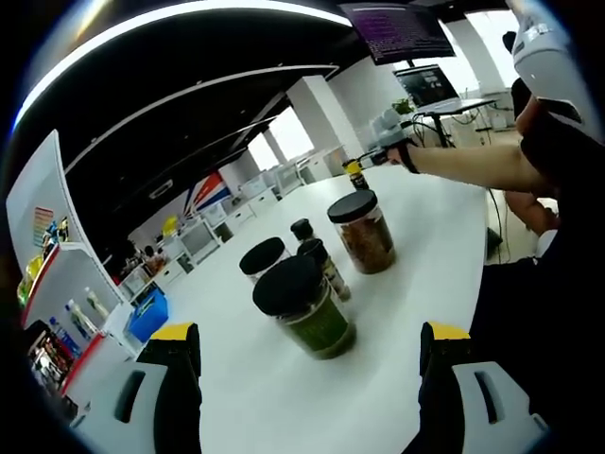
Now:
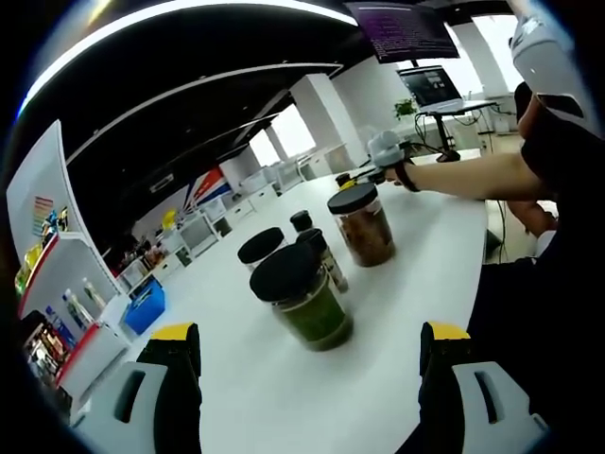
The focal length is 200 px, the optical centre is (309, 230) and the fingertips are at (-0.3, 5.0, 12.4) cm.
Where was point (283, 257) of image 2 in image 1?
[285, 269]
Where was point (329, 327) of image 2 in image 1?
[333, 337]
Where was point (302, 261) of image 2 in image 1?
[304, 274]
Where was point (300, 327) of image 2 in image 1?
[304, 338]
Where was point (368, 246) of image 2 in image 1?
[369, 254]
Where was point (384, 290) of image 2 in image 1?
[386, 297]
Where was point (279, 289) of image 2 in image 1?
[282, 302]
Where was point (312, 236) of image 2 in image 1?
[313, 247]
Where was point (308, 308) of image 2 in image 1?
[312, 320]
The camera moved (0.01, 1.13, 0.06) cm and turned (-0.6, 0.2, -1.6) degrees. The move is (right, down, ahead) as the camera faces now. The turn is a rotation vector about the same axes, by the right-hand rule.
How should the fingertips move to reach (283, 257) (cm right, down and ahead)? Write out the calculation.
Same point in image 1: (285, 269)
Lens distortion: small
Corrected for the turn = (285, 269) rotated by (0.6, -0.2, 1.6) degrees = (283, 266)
Shift in y = 266 - 257 = 9 px, too small to triangulate
Depth ≈ 23.0 cm
Right of the camera = (x - centre x) · depth / focal length = (283 - 309) · 23.0 / 200 = -3.0 cm
Down from the camera = (y - centre y) · depth / focal length = (257 - 230) · 23.0 / 200 = 3.1 cm
From the fingertips = (right, down, depth) - fingertips = (-3.0, 3.1, 23.0) - (-0.3, 5.0, 12.4) = (-2.7, -1.9, 10.6) cm
Between the fingers? no
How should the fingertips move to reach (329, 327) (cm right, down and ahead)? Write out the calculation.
Same point in image 1: (333, 337)
Lens distortion: too large to triangulate
Depth ≈ 21.0 cm
Right of the camera ≈ 2.3 cm
Down from the camera ≈ 11.1 cm
From the fingertips = (right, down, depth) - fingertips = (2.3, 11.1, 21.0) - (-0.3, 5.0, 12.4) = (2.6, 6.1, 8.6) cm
Between the fingers? no
